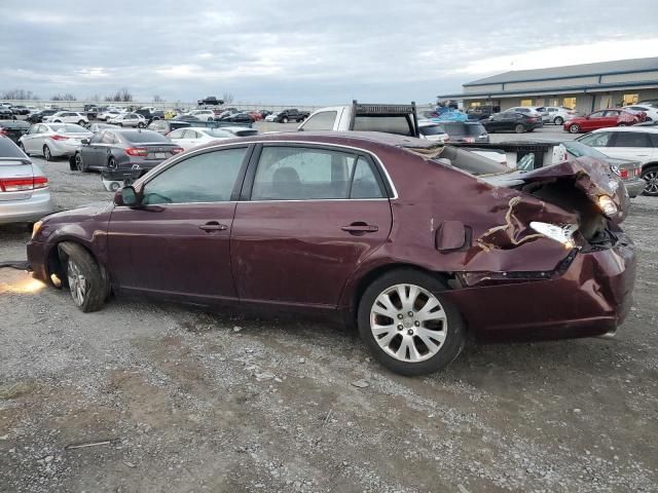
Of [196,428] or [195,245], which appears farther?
[195,245]

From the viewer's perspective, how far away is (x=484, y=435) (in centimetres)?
302

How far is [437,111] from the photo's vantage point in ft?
141

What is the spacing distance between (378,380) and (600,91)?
185 ft

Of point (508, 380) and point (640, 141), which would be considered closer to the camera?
point (508, 380)

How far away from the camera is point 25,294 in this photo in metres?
5.48

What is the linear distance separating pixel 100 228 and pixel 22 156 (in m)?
3.95

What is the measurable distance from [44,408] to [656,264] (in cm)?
646

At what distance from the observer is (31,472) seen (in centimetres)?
273

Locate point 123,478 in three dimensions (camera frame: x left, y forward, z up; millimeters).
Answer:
(1026, 2693, -1159)

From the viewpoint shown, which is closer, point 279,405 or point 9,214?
point 279,405

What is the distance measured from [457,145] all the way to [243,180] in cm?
267

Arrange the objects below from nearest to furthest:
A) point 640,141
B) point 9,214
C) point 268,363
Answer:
1. point 268,363
2. point 9,214
3. point 640,141

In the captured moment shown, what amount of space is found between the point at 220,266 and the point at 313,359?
1.01 meters

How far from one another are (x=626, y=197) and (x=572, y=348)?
1.21m

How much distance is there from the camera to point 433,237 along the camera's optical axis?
3416 mm

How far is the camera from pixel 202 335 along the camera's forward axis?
4398mm

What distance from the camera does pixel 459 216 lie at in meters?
3.39

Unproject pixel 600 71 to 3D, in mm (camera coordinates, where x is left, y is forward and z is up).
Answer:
(-27125, 53719, 17485)

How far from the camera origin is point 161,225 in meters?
4.41

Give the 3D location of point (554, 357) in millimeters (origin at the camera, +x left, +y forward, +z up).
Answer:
(-1662, 3967, -822)

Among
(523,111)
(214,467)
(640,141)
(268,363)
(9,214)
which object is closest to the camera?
(214,467)

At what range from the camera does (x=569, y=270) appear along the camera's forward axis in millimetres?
3195
